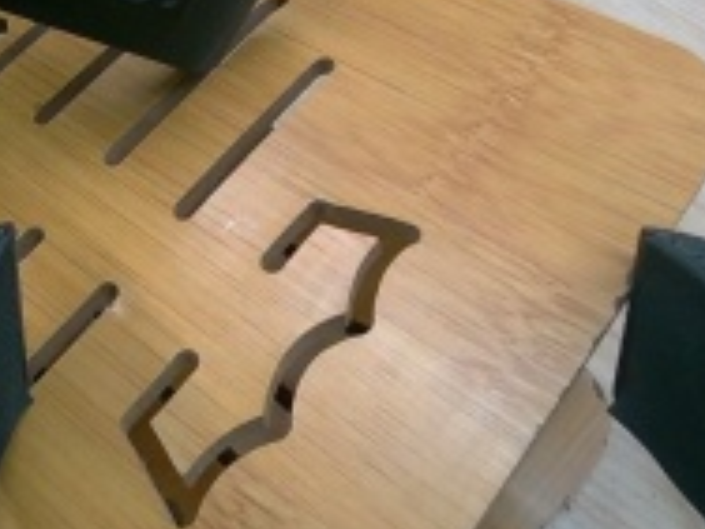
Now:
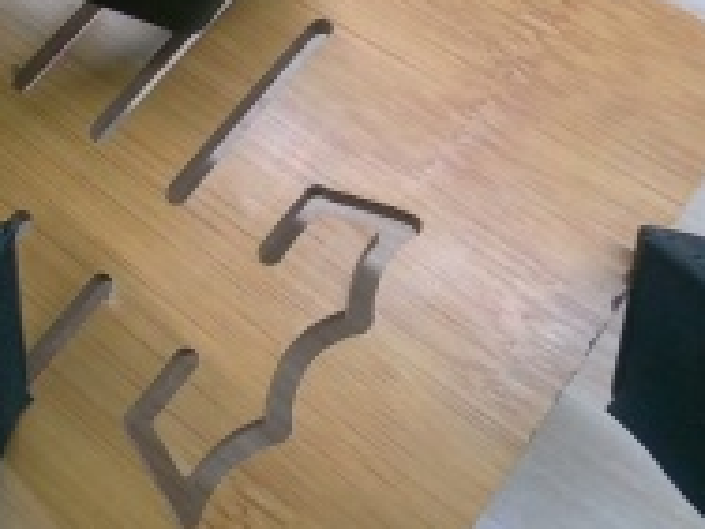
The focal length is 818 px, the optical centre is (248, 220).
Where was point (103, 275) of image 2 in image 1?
moved
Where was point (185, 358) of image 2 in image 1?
moved
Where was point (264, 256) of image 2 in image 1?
moved
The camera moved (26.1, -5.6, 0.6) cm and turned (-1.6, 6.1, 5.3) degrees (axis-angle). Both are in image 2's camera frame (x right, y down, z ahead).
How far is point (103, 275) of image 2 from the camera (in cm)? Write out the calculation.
In image 1: it moved, so can't triangulate
Depth ≈ 9.4 cm
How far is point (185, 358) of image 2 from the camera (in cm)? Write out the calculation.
In image 1: it moved, so can't triangulate
Depth ≈ 8.9 cm
